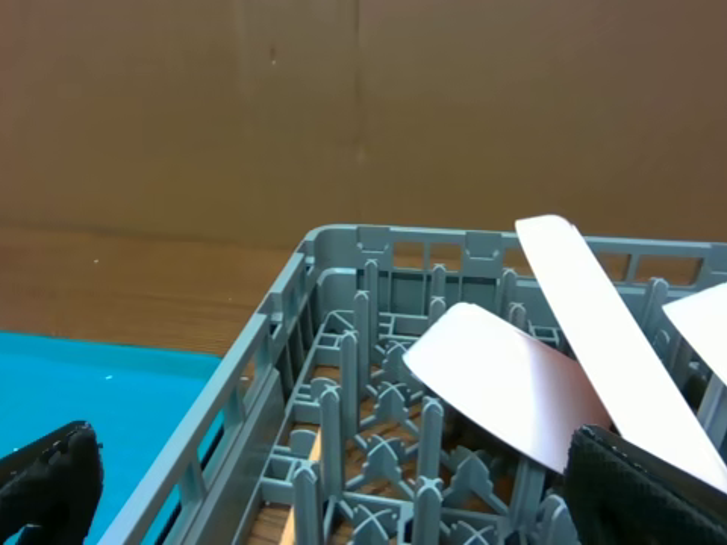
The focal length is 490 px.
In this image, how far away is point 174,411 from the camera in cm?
36.9

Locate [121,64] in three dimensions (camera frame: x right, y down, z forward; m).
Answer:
(-0.308, -0.266, 0.603)

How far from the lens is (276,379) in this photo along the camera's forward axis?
32.0 centimetres

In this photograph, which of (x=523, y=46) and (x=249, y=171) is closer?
(x=523, y=46)

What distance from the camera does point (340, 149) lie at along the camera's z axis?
59.7 centimetres

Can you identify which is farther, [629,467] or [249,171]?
[249,171]

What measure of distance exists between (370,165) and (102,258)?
37.6 centimetres

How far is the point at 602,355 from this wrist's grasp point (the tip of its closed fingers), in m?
0.125

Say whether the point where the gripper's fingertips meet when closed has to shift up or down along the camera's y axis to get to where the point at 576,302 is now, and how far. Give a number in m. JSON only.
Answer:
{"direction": "up", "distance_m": 0.023}

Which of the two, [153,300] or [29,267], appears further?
[29,267]

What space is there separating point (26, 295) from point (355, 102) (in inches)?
17.40

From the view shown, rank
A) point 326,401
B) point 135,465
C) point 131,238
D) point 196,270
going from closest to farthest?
point 326,401
point 135,465
point 196,270
point 131,238

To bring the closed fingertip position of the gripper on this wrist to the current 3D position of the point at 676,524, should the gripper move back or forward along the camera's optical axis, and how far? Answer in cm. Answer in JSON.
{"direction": "back", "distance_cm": 2.6}

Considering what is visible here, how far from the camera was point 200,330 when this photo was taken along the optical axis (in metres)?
0.477

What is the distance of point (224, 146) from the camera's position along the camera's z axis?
0.623 meters

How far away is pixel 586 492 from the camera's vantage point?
0.091m

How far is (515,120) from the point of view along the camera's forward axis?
1.794 feet

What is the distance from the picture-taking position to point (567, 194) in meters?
0.569

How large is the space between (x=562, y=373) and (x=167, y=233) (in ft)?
1.973

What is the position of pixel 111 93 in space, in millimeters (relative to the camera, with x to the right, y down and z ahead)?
(-333, -237, 623)

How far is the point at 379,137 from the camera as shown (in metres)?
0.582

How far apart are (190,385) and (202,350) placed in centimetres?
5.3

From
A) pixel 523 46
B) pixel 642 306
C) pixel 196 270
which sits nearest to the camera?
pixel 642 306

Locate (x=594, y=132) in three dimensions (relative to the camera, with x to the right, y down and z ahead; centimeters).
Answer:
(24.5, -14.9, 53.7)

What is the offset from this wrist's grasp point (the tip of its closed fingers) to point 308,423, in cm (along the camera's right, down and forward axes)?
(-3.5, 7.8, 26.9)

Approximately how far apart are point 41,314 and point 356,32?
45.8 cm

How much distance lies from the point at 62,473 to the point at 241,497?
0.694ft
